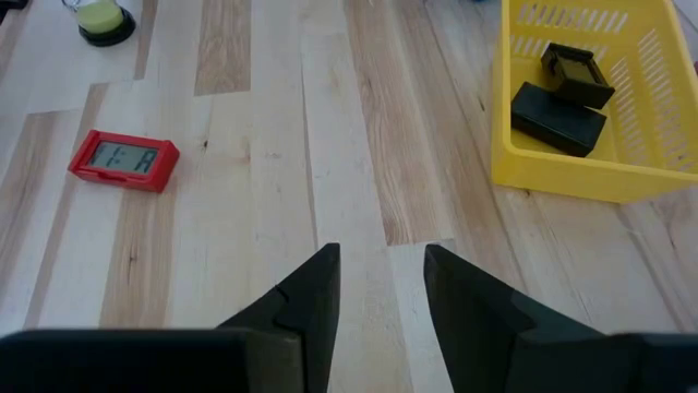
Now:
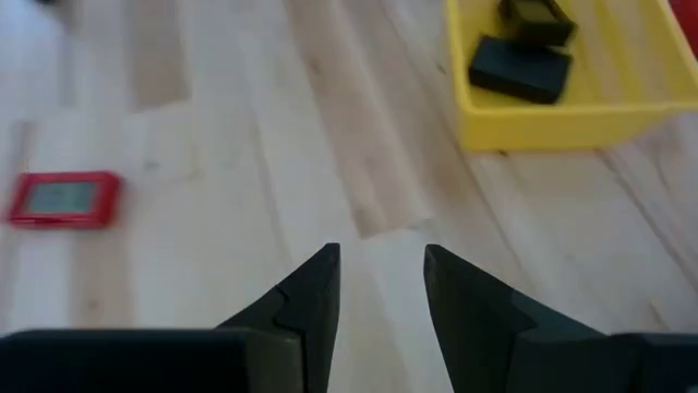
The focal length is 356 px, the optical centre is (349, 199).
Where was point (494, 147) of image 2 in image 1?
[521, 185]
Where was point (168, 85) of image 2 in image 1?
[232, 76]
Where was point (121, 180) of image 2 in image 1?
[179, 153]
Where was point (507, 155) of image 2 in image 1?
[532, 195]
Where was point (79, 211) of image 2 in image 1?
[137, 173]
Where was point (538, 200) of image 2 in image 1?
[554, 240]
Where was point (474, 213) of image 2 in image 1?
[494, 241]
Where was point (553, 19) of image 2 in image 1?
[593, 81]
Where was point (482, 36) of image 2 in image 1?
[524, 82]
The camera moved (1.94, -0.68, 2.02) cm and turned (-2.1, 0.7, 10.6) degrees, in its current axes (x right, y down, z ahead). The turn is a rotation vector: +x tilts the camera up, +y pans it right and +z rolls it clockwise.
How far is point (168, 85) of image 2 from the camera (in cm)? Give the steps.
In image 1: (232, 76)
Lens distortion: small
Corrected for the turn = (232, 76) rotated by (2.1, -0.7, -10.6) degrees = (203, 85)
Shift in x = 203 - 168 = 35 px
Pixels from centre = 203 - 349 = -146 px
Depth = (focal length * move right - pixels from centre * move ahead) / shift = (356 * 1.94 - (-146) * 2.02) / 35 = (690.64 - (-294.92)) / 35 = 985.56 / 35 = 28.2 cm
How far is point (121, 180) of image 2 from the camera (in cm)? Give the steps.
In image 1: (179, 153)
Lens distortion: small
Corrected for the turn = (179, 153) rotated by (2.1, -0.7, -10.6) degrees = (166, 172)
Shift in x = 166 - 121 = 45 px
Pixels from centre = 166 - 349 = -183 px
Depth = (focal length * move right - pixels from centre * move ahead) / shift = (356 * 1.94 - (-183) * 2.02) / 45 = (690.64 - (-369.66)) / 45 = 1060.3 / 45 = 23.6 cm
